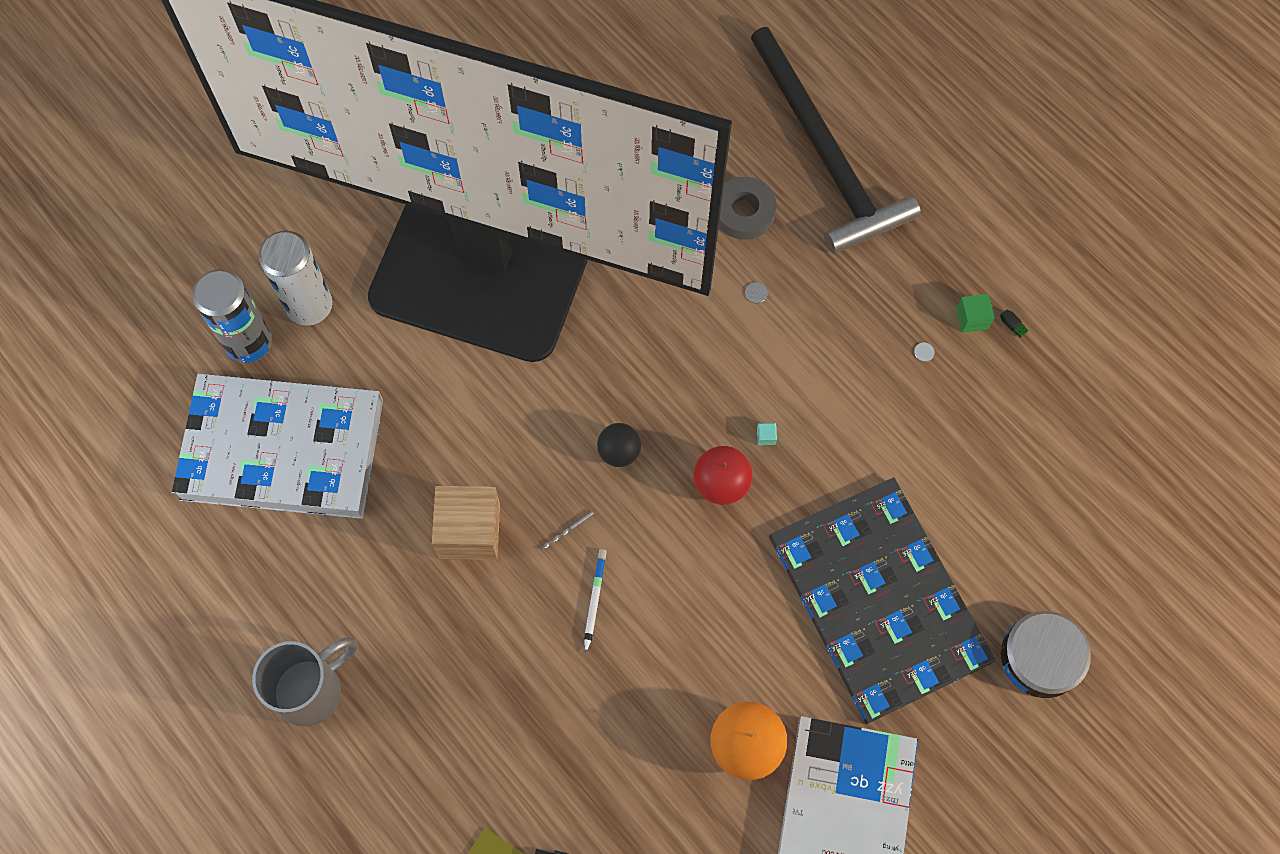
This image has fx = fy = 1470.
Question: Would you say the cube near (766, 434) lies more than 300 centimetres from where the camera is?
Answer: Nope.

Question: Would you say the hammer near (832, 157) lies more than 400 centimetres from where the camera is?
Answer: Nope.

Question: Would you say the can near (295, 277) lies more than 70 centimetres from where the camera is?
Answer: Yep.

